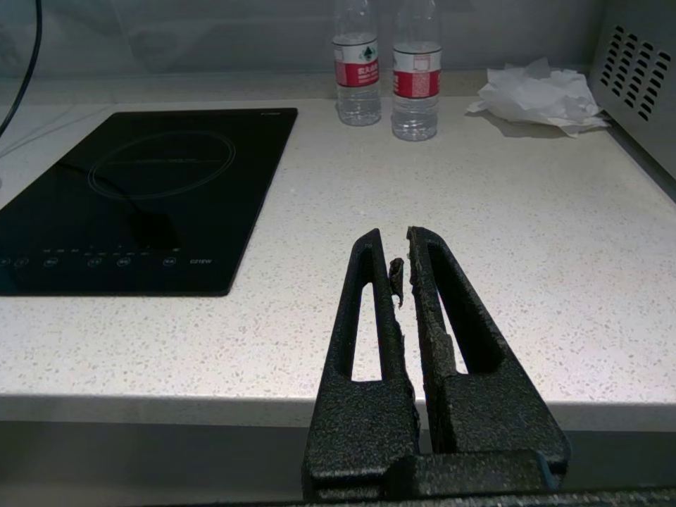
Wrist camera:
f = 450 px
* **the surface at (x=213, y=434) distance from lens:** 0.350 meters
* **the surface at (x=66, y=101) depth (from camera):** 0.788 meters
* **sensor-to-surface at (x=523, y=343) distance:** 0.329 meters
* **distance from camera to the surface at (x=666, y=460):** 0.321 meters
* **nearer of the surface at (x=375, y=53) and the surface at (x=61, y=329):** the surface at (x=61, y=329)
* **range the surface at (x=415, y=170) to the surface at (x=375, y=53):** 0.184 meters
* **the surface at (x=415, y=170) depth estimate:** 0.543 meters
